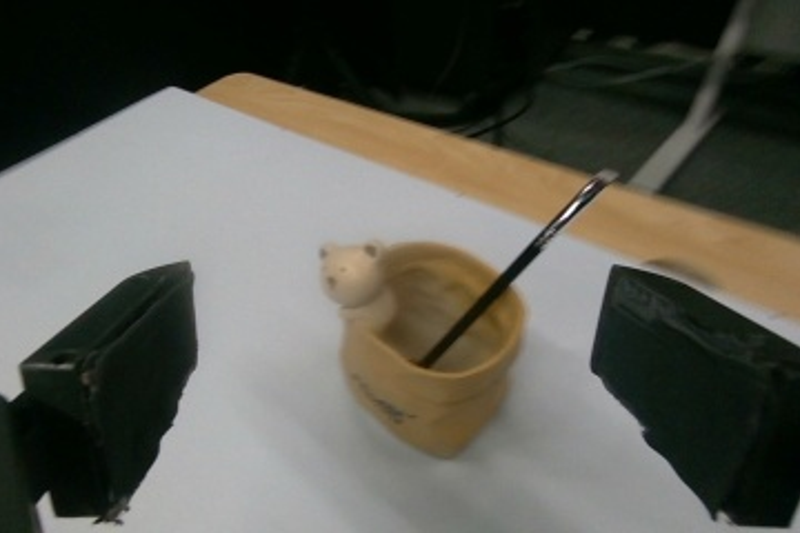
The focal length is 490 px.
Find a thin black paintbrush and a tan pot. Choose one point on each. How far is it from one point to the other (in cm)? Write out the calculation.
Thin black paintbrush: pixel (603, 178), depth ~ 17.9 cm
Tan pot: pixel (434, 405), depth ~ 19.6 cm
Gap in the image plane ~ 10.7 cm
Depth gap = 19.6 - 17.9 = 1.7 cm
Distance = sqrt(gap in the image plane**2 + depth gap**2) = sqrt(10.7**2 + 1.7**2) = 10.8 cm
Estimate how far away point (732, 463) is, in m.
0.06
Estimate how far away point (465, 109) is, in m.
1.59
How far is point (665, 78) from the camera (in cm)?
169.8
